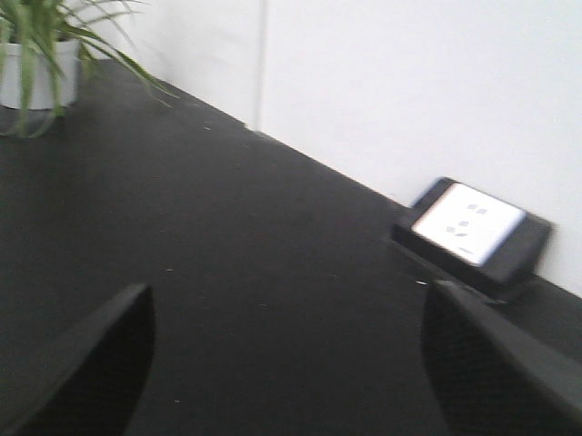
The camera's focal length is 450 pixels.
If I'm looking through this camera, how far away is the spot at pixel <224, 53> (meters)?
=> 0.931 meters
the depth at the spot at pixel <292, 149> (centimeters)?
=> 82.4 centimeters
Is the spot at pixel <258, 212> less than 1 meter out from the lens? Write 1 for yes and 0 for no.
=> 1
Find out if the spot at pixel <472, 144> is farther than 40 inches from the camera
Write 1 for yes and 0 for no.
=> 0
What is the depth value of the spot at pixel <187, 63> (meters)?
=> 1.065 meters
